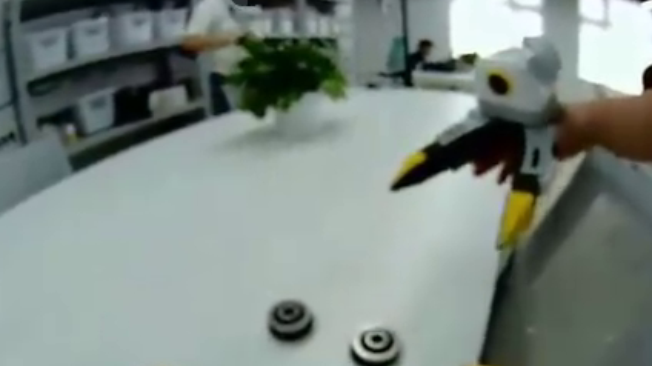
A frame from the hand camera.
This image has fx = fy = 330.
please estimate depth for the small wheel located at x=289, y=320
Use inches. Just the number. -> 11.5
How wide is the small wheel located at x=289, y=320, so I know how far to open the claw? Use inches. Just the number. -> 1.6
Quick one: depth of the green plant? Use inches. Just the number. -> 31.8
